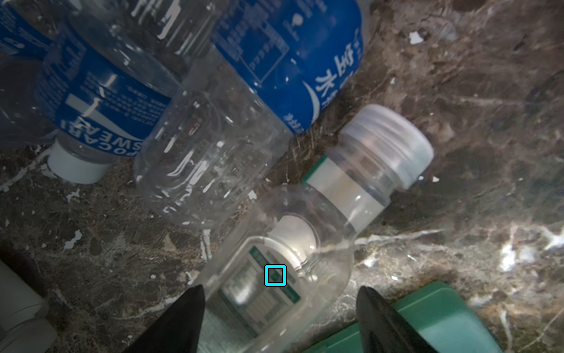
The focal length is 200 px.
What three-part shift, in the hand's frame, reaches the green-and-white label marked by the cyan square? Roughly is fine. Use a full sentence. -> I can touch the green-and-white label marked by the cyan square with my fingertips by moving 1 mm left, 16 mm up and 3 mm back.
